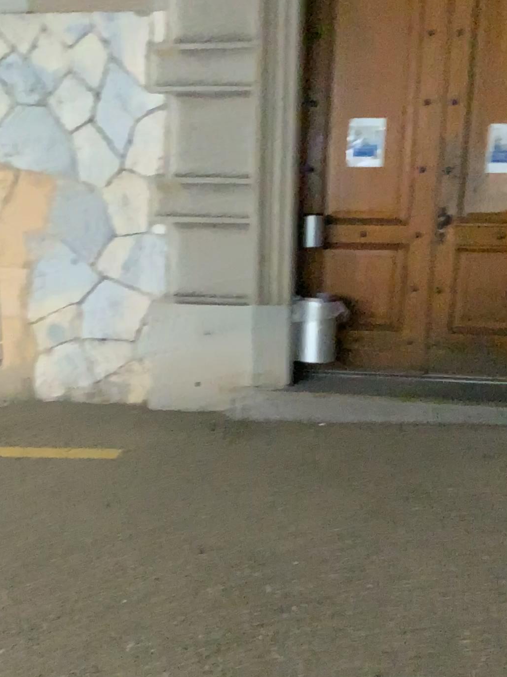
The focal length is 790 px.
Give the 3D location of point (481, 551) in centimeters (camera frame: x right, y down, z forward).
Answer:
(94, 88, 327)

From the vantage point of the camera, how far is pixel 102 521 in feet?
11.8

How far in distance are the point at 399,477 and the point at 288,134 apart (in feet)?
7.08

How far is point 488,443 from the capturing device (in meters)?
4.52

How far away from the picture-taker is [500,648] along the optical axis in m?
2.62

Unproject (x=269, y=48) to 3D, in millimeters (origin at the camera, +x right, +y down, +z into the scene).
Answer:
(94, -1704, 4703)

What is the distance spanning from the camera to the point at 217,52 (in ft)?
15.9

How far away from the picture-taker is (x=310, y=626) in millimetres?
2759

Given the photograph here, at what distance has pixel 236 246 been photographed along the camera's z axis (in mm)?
5000

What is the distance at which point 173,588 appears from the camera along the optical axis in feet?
9.88

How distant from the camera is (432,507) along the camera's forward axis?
3700 mm

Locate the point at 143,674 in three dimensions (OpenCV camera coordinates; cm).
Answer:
(-35, 107, 249)

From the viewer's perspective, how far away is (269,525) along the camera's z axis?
355 centimetres
